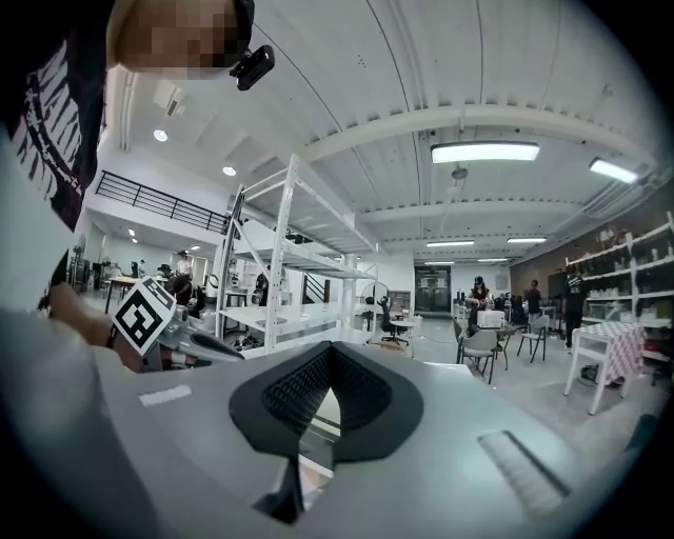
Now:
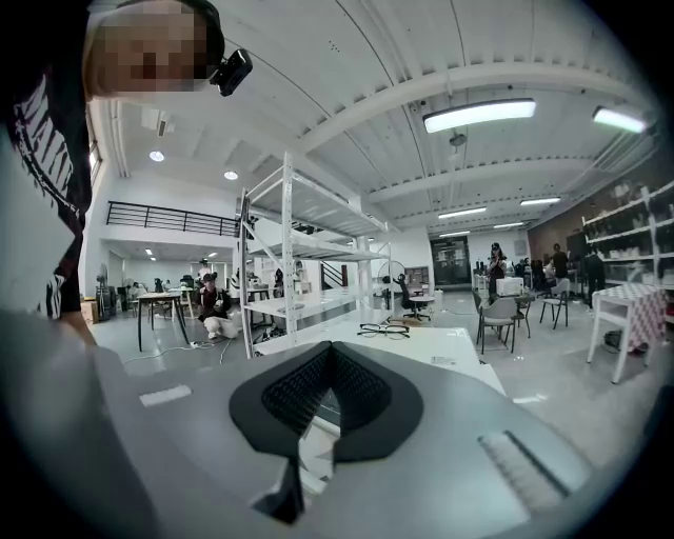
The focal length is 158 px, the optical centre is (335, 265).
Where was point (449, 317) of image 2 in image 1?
[426, 343]
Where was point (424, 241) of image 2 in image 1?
[410, 267]
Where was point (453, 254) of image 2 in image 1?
[435, 282]
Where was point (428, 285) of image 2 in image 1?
[408, 310]
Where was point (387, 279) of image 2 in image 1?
[370, 300]
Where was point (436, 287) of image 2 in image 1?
[416, 313]
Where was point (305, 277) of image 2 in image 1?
[287, 287]
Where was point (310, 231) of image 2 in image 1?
[298, 240]
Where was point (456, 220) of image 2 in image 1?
[443, 250]
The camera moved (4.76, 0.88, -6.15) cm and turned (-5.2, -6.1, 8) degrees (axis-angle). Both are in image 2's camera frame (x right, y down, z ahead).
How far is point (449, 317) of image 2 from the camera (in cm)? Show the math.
In image 1: (426, 343)
Lens distortion: too large to triangulate
Depth ≈ 314.4 cm
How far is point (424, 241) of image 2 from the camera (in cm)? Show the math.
In image 1: (410, 267)
Lens distortion: too large to triangulate
Depth ≈ 485.5 cm
